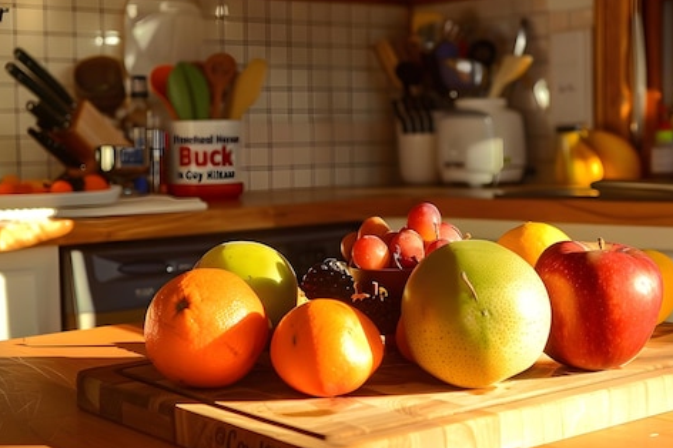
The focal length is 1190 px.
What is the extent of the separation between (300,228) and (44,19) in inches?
36.9

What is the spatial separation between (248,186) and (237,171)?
0.36 meters

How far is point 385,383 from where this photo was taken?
3.25 feet

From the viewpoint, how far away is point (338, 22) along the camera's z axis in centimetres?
384

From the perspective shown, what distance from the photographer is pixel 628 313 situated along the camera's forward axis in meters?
0.99

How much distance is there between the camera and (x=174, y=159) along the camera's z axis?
3.27 metres

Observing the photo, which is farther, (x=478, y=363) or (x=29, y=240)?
(x=29, y=240)

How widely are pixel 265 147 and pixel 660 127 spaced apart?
3.90 feet

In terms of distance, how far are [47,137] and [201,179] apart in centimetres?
41

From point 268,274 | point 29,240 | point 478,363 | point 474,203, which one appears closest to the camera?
point 478,363

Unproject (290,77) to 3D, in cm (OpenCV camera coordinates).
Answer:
(-15, -46, 374)

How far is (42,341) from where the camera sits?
1.40m

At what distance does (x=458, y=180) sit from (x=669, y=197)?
92cm

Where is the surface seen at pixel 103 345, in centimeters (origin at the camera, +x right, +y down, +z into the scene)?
(-26, 14, 136)

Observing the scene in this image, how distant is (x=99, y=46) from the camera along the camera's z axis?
11.1 ft

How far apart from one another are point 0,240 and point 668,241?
144 centimetres

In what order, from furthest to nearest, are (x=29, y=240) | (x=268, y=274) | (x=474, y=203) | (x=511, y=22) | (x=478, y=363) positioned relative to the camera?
(x=511, y=22), (x=474, y=203), (x=29, y=240), (x=268, y=274), (x=478, y=363)

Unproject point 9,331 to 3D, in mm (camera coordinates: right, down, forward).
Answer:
(-695, 229, 2554)

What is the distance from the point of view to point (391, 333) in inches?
42.9

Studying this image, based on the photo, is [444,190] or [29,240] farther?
[444,190]

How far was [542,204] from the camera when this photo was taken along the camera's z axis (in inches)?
111

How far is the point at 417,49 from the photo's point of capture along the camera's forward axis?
3768 millimetres
